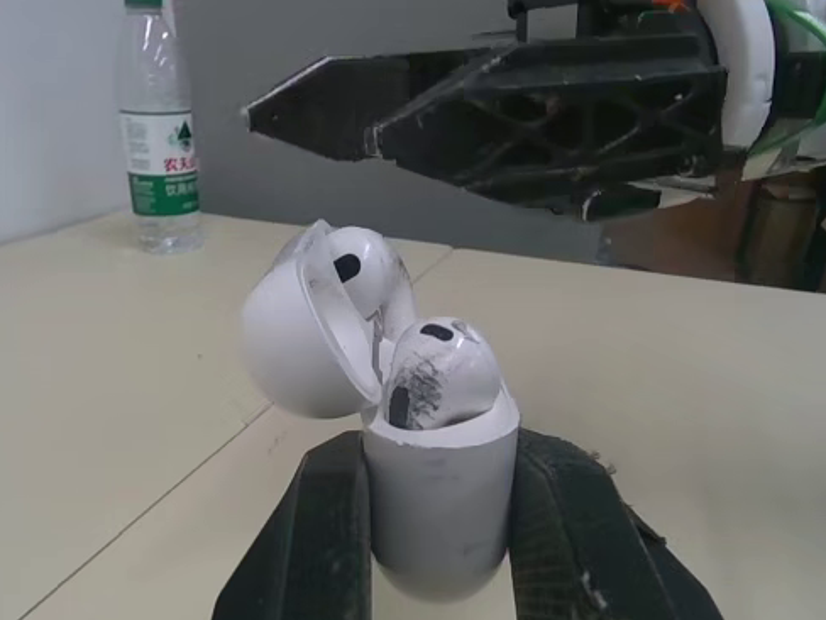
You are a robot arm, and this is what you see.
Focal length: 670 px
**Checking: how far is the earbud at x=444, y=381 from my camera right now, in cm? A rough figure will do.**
It's 8 centimetres away.

